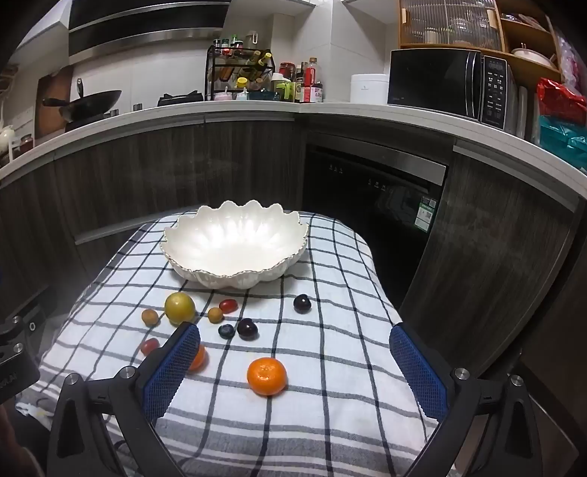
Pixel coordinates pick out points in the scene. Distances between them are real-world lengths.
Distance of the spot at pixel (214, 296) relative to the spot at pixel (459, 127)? 57.8 cm
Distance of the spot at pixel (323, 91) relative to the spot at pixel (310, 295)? 95.0 cm
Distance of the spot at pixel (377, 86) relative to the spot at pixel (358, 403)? 102.8 cm
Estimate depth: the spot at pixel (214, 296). 36.3 cm
